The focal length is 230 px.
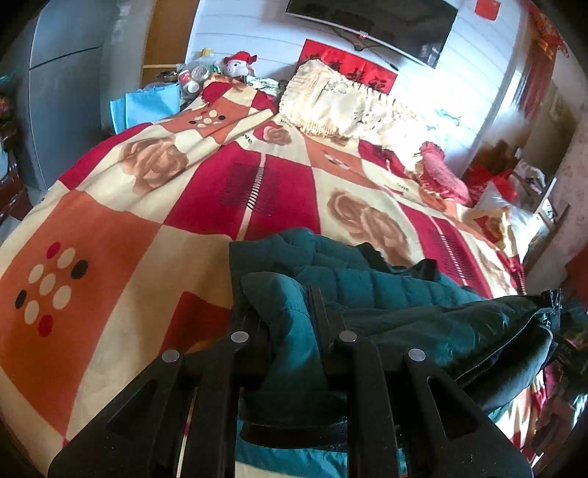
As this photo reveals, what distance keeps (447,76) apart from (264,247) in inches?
50.33

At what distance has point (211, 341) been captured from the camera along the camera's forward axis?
8.51 inches

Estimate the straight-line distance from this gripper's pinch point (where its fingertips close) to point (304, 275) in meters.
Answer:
0.096

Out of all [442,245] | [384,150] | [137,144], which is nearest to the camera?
[137,144]

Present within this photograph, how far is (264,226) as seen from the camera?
356 millimetres

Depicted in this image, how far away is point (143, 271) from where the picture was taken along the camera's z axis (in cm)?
24.3

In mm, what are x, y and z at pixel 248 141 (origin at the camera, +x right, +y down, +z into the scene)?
(-115, -269, 566)

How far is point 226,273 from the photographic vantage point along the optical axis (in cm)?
27.7

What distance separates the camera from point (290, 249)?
26.4cm

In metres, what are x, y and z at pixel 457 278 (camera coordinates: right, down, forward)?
(0.391, 0.089, 0.422)

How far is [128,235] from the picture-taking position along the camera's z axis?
269 mm

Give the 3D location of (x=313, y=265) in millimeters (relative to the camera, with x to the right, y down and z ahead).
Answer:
(26, 28, 255)

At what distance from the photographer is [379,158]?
855mm

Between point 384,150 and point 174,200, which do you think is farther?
point 384,150

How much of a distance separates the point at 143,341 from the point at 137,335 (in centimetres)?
1.1

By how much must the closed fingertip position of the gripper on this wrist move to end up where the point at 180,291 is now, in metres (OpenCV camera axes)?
(-0.130, 0.026, 0.111)

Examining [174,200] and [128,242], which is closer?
[128,242]

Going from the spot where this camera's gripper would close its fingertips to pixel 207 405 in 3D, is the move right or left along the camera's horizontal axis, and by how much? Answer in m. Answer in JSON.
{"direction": "left", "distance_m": 0.022}

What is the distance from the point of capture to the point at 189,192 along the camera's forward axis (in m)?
0.363

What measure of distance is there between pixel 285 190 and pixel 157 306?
0.321 meters

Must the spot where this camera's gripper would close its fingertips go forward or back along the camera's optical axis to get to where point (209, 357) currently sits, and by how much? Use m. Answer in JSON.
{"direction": "back", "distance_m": 0.063}

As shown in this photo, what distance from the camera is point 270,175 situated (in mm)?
469

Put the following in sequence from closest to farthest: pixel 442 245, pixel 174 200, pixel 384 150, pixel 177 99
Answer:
1. pixel 174 200
2. pixel 442 245
3. pixel 177 99
4. pixel 384 150

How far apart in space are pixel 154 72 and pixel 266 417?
5.235ft

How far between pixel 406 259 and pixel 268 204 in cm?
28.7

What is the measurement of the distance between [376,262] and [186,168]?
15.38 inches

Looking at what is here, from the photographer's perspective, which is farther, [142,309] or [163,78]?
[163,78]
